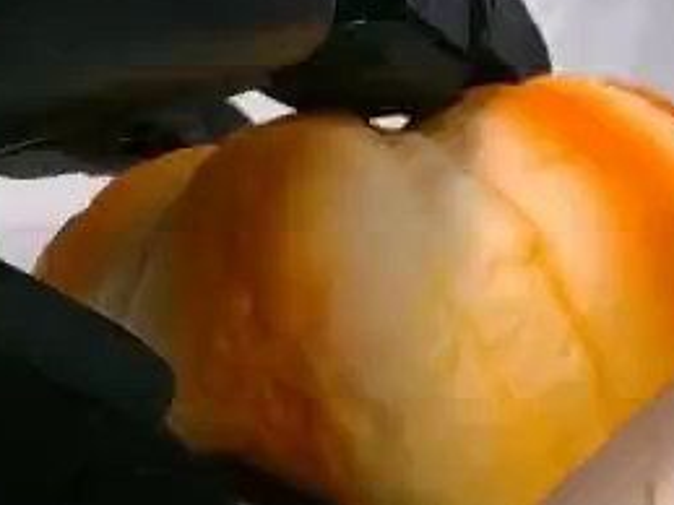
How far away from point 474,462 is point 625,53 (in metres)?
0.139

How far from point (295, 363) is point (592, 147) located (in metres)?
0.047

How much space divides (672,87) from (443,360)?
0.121 metres

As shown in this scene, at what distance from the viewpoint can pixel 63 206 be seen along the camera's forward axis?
23.7 centimetres

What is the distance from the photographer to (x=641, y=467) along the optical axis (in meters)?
0.137

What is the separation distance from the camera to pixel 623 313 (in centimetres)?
12.2

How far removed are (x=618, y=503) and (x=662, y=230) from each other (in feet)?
0.121

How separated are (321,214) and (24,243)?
134 millimetres

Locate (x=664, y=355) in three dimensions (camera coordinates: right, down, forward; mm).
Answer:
(41, 13, 127)

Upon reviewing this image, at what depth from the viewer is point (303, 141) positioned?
4.59 inches

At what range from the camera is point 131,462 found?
0.279 ft

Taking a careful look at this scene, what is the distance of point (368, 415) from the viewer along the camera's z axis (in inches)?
4.28

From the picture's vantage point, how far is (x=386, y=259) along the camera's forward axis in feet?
0.373

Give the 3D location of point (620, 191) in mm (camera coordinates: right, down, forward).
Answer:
(35, -7, 126)

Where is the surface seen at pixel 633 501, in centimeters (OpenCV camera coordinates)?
(3.9, 3.3, 13.3)

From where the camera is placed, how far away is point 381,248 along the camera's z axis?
0.373ft

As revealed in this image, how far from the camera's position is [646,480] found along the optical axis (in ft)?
0.442
